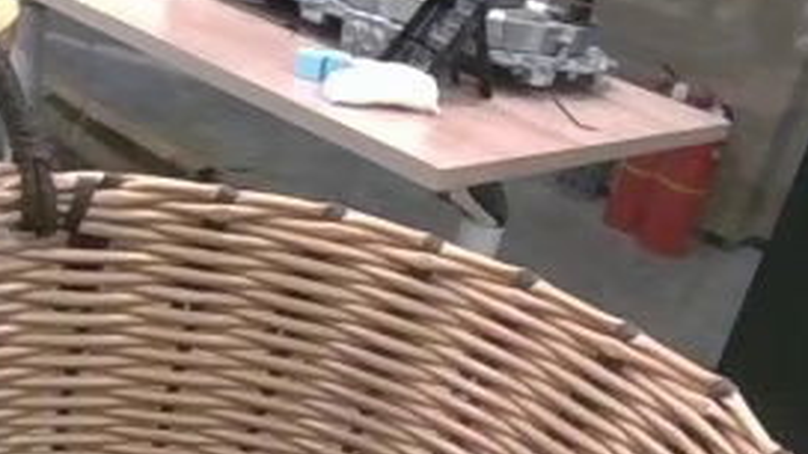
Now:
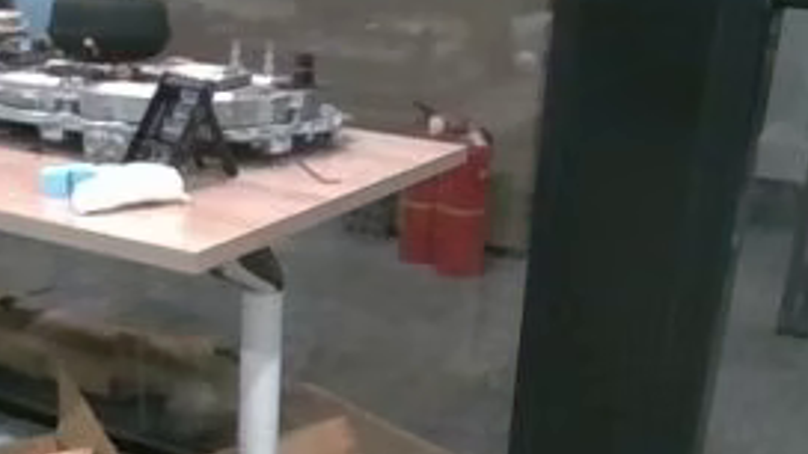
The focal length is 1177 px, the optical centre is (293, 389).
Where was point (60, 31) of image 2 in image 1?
out of view
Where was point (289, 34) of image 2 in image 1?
out of view
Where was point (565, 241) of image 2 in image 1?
out of view
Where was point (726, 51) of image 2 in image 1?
out of view
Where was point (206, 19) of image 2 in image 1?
out of view
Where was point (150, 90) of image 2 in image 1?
out of view
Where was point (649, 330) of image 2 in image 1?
out of view
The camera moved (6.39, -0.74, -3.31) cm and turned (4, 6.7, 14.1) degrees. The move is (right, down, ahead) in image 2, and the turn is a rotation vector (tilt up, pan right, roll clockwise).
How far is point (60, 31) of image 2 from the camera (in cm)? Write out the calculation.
In image 1: out of view, so can't triangulate
Estimated depth ≈ 164.0 cm
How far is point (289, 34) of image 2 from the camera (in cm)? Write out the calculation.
In image 1: out of view, so can't triangulate
Estimated depth ≈ 190.8 cm
